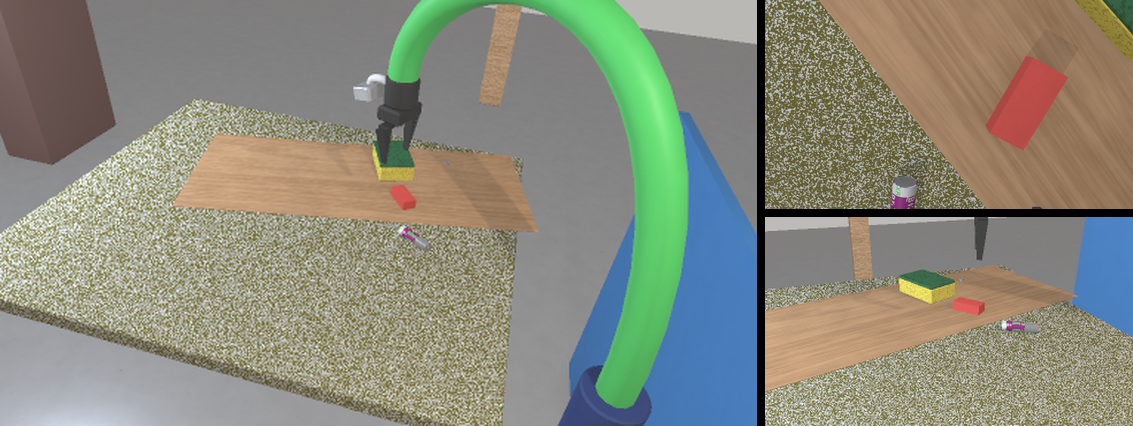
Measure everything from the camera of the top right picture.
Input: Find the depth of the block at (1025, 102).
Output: 209 millimetres
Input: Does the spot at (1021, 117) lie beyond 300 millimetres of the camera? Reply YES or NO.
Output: NO
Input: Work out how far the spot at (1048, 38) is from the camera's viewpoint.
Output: 219 millimetres
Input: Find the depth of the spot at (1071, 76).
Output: 225 millimetres
